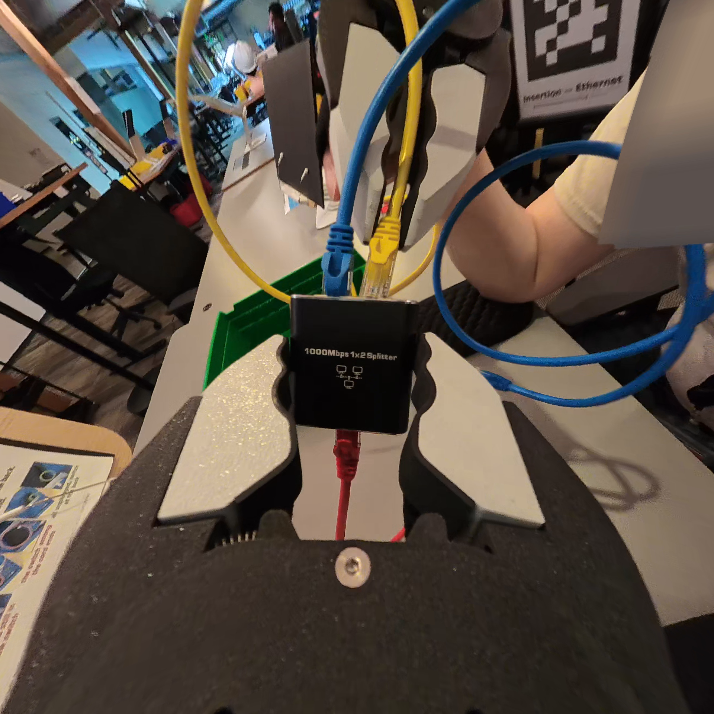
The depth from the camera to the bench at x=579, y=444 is 30.0 centimeters.
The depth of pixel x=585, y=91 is 56.3 centimeters.
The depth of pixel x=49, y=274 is 232.9 centimeters.
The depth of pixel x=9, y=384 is 207.6 centimeters.
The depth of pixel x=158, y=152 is 406.0 centimeters.
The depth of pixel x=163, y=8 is 474.6 centimeters.
